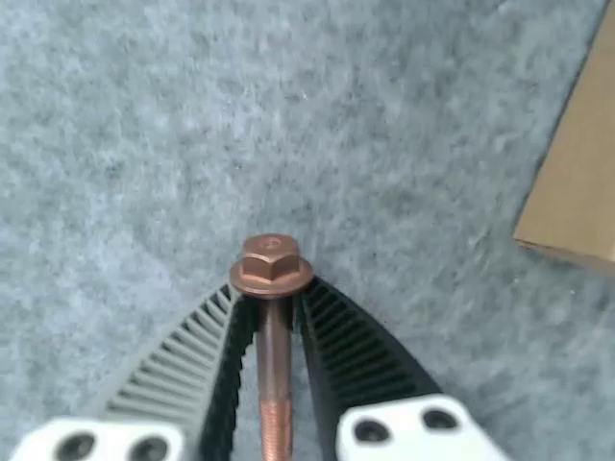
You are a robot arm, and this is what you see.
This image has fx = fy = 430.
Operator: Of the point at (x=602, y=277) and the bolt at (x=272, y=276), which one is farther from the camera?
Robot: I'd go with the point at (x=602, y=277).
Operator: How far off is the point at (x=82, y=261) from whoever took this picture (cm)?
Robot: The camera is 12.7cm from the point at (x=82, y=261).
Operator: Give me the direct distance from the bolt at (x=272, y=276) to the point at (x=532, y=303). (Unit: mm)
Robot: My estimate is 90mm.
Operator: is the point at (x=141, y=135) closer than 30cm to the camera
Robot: yes
